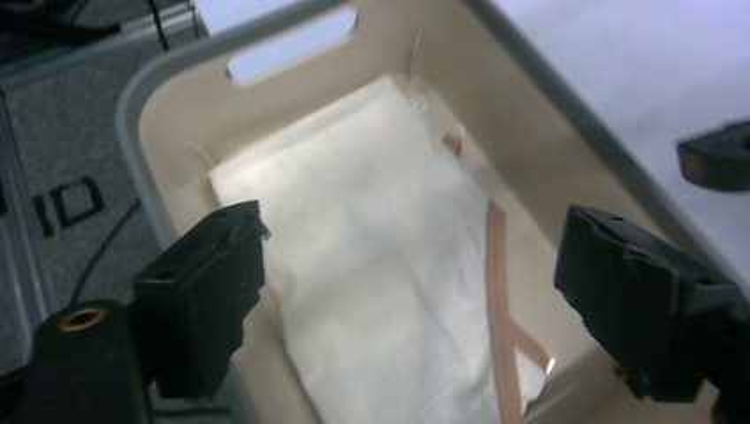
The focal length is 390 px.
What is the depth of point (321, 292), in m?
0.222
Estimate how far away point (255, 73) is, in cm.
29.2
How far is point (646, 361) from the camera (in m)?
0.068
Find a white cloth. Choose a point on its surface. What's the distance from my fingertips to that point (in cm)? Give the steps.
Where the fingertips would meet: at (407, 237), depth ~ 11.4 cm
White cloth: at (374, 204), depth ~ 24.0 cm
Forward = object depth - fingertip depth = 24.0 - 11.4 = 12.6 cm
Right of the fingertips ~ -1.0 cm
Down from the fingertips ~ -1.3 cm
Straight-line distance = sqrt(forward**2 + right**2 + down**2) = sqrt(12.6**2 + (-1.0)**2 + (-1.3)**2) = 12.7 cm
